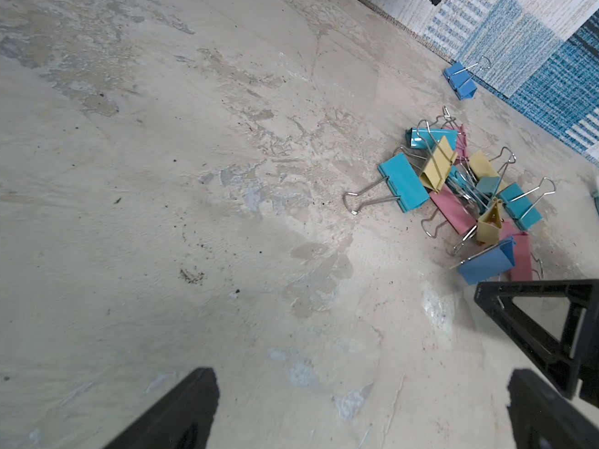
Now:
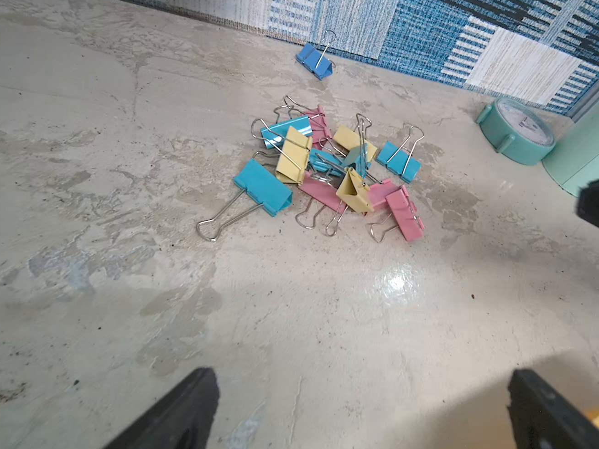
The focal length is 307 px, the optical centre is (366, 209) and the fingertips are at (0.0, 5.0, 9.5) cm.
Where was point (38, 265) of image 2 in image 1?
[226, 177]
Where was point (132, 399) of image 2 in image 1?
[274, 326]
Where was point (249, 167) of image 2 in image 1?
[396, 160]
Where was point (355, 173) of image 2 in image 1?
[500, 205]
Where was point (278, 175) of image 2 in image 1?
[422, 177]
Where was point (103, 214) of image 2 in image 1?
[277, 153]
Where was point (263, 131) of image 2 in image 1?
[413, 130]
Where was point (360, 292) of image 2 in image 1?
[464, 318]
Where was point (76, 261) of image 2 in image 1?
[253, 186]
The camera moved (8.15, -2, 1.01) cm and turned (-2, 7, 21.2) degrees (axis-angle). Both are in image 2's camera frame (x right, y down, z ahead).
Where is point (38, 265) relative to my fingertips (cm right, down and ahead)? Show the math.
Match in image 1: (226, 177)
Lens distortion: small
With the camera's turn undone = (226, 177) rotated by (2, -7, -21.2) degrees = (174, 228)
Disparity in x = 174 − 38 = 136 px
Pixels from centre = 174 − 366 = -192 px
Depth = (focal length × move right − pixels from centre × move ahead) / disparity = (307 × 8.15 − (-192) × 1.01) / 136 = (2502.05 − (-193.92)) / 136 = 2695.97 / 136 = 19.8 cm
Right of the camera = (x − centre x) × depth / focal length = (38 − 366) × 19.8 / 307 = -21.2 cm
Down from the camera = (y − centre y) × depth / focal length = (265 − 209) × 19.8 / 307 = 3.6 cm
Offset = (right, down, depth) − fingertips = (-21.2, 3.6, 19.8) − (0.0, 5.0, 9.5) = (-21.2, -1.4, 10.3) cm
Between the fingers? no
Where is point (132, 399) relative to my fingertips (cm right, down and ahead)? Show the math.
Match in image 1: (274, 326)
Lens distortion: small
With the camera's turn undone = (274, 326) rotated by (2, -7, -21.2) degrees = (283, 351)
Disparity in x = 283 − 132 = 151 px
Pixels from centre = 283 − 366 = -83 px
Depth = (focal length × move right − pixels from centre × move ahead) / disparity = (307 × 8.15 − (-83) × 1.01) / 151 = (2502.05 − (-83.83)) / 151 = 2585.88 / 151 = 17.1 cm
Right of the camera ≈ -13.1 cm
Down from the camera ≈ 9.9 cm
Offset = (right, down, depth) − fingertips = (-13.1, 9.9, 17.1) − (0.0, 5.0, 9.5) = (-13.1, 4.9, 7.6) cm
Between the fingers? no
